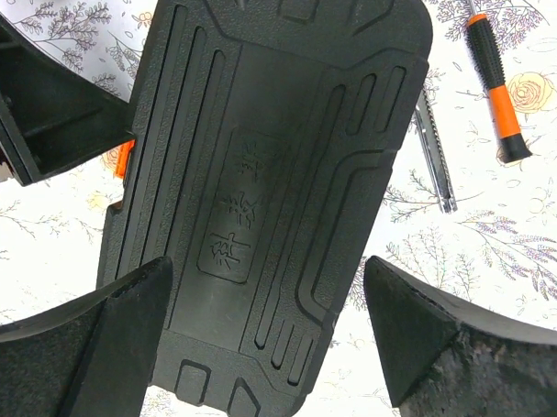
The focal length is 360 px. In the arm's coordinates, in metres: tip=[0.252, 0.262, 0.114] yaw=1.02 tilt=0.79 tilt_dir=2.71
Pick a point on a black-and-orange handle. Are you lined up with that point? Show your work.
Black-and-orange handle: pixel (480, 32)
Spot straight below the gripper: (275, 251)
Error right in the image: about 0.121 m
Error up in the image: about 0.128 m
Image right, in the arm's axes = (cos(yaw), sin(yaw)) = (cos(1.02), sin(1.02)) = (0.523, 0.852)
Image up, in the arm's axes = (-sin(yaw), cos(yaw)) = (-0.852, 0.523)
Move = error right * image right + error up * image up = 0.121 * (0.523, 0.852) + 0.128 * (-0.852, 0.523) = (-0.046, 0.170) m
Target = tip + move = (0.252, 0.262) + (-0.046, 0.170) = (0.206, 0.432) m
Distance to move = sqrt((-0.046)^2 + 0.170^2) = 0.176 m
Lined up (within 0.02 m)? 0.176 >= 0.02, so no
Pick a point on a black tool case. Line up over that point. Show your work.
Black tool case: pixel (272, 104)
Spot straight below the gripper: (275, 251)
Error right in the image: about -0.002 m
Error up in the image: about 0.072 m
Image right, in the arm's axes = (cos(yaw), sin(yaw)) = (cos(1.02), sin(1.02)) = (0.523, 0.852)
Image up, in the arm's axes = (-sin(yaw), cos(yaw)) = (-0.852, 0.523)
Move = error right * image right + error up * image up = -0.002 * (0.523, 0.852) + 0.072 * (-0.852, 0.523) = (-0.062, 0.036) m
Target = tip + move = (0.252, 0.262) + (-0.062, 0.036) = (0.190, 0.298) m
Distance to move = sqrt((-0.062)^2 + 0.036^2) = 0.072 m
Already lined up (within 0.02 m)? 0.072 >= 0.02, so no
